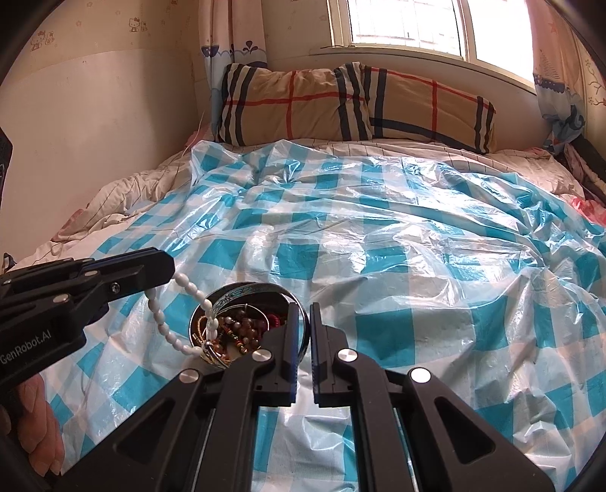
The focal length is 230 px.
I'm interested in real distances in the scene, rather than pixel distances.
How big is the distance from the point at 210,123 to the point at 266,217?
802mm

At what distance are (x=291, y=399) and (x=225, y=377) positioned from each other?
0.023 meters

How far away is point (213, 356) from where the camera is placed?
6.54 inches

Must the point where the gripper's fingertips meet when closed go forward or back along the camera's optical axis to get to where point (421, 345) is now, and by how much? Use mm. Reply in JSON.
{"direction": "forward", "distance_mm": 38}

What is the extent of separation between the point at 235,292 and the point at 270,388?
167mm

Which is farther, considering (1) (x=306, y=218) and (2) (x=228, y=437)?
(1) (x=306, y=218)

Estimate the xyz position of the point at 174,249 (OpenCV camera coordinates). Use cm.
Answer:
(-21.7, -0.8, 34.6)

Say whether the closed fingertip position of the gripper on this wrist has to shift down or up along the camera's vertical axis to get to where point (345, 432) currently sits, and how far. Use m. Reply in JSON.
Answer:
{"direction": "down", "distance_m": 0.103}

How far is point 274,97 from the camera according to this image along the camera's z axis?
29.51 inches

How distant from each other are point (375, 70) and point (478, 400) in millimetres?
1036

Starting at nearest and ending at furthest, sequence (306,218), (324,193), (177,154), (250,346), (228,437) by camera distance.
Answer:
1. (228,437)
2. (250,346)
3. (306,218)
4. (324,193)
5. (177,154)

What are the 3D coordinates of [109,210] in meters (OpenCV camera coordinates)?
(-0.567, -0.126, 0.493)

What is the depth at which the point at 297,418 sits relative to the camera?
14.9 centimetres

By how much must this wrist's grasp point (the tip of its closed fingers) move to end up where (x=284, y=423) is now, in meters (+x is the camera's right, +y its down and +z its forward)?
(-0.016, 0.096, 0.018)

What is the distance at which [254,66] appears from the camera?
2.522 ft

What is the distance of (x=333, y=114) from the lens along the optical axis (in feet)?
2.427

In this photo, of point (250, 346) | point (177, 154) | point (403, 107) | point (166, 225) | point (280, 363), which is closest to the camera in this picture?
point (280, 363)

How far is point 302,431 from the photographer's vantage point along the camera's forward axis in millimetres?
139

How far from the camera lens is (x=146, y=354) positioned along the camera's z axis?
0.194m

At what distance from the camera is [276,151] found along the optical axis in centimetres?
64.1

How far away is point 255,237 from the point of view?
34.5 cm

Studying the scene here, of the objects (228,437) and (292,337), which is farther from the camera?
(292,337)

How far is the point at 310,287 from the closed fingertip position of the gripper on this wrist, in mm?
138

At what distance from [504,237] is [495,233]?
19 millimetres

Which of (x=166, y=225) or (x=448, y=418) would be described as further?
(x=166, y=225)

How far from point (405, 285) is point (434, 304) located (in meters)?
0.040

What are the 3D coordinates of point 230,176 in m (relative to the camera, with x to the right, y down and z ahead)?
(-0.212, -0.224, 0.627)
